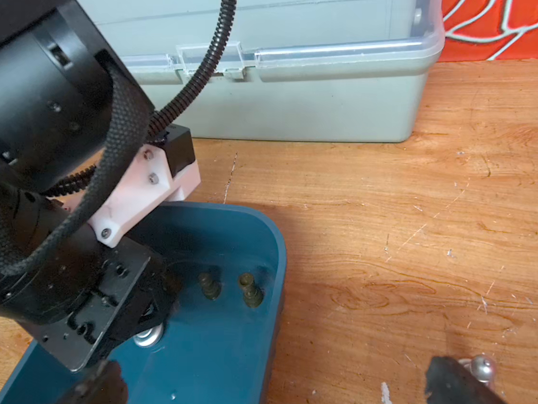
In which lateral direction, left or right, does the storage box at (337, 35) sit relative to the gripper?
Options: right | left
right
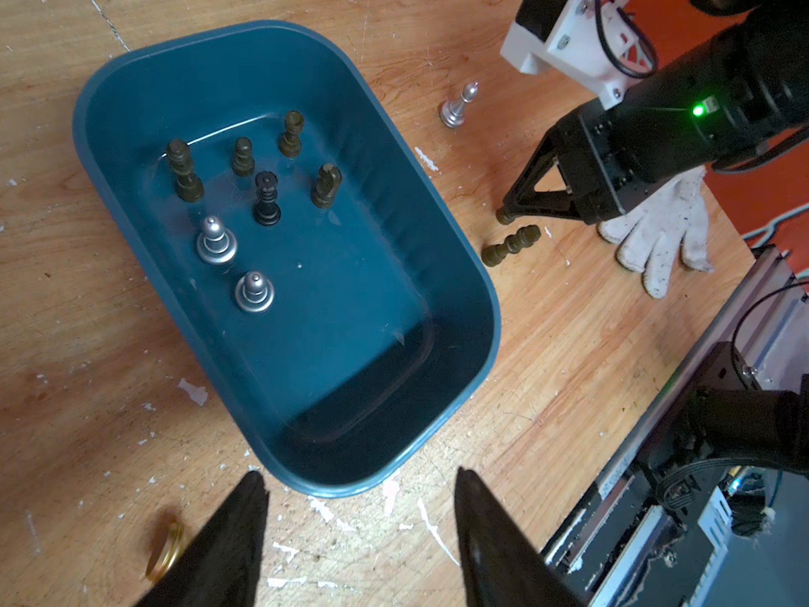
In which lateral direction, left or right, does the silver pawn at (453, 108) sit relative to the gripper?
Options: left | right
right
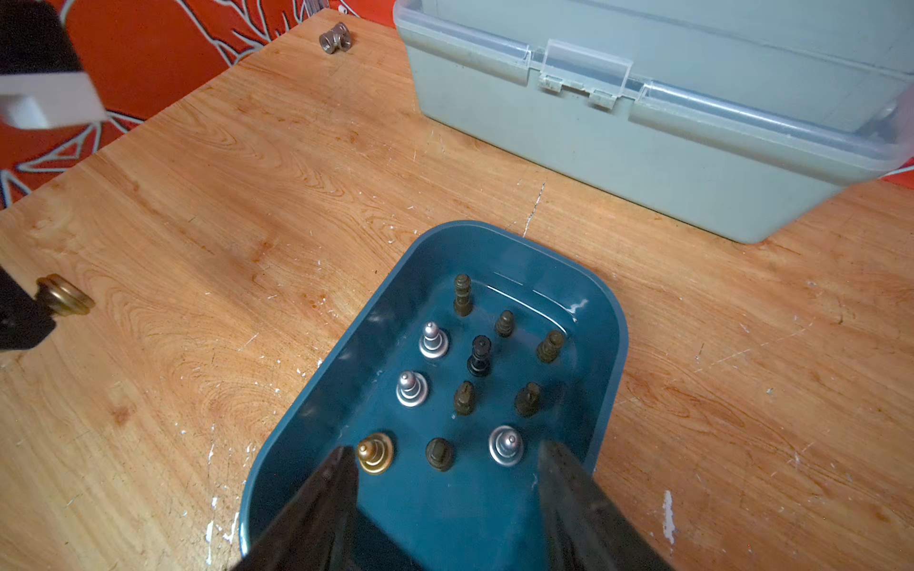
In which lateral direction, left or right, does the teal storage box at (721, 112) sit relative to the gripper?
Options: right | left
right
